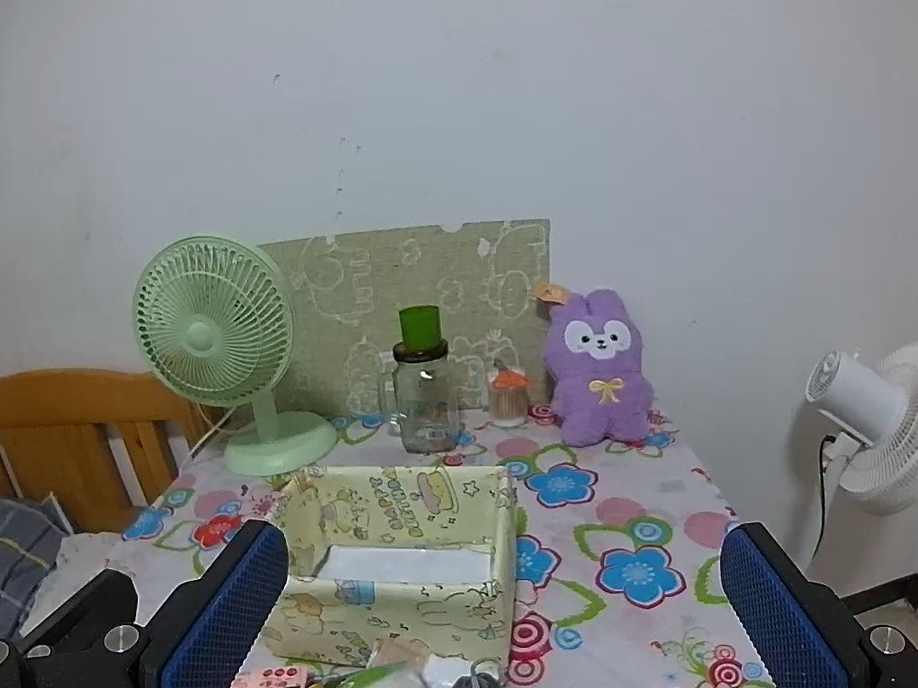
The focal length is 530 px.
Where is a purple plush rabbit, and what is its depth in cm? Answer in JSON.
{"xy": [594, 349], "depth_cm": 68.7}
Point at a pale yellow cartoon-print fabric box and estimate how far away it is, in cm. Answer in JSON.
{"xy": [329, 506], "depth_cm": 46.6}
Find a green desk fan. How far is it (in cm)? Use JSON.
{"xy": [211, 306], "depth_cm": 52.2}
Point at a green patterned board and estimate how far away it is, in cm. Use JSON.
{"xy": [348, 283], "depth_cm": 75.2}
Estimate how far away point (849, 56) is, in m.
0.62
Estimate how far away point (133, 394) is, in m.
0.75
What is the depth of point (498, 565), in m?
0.33
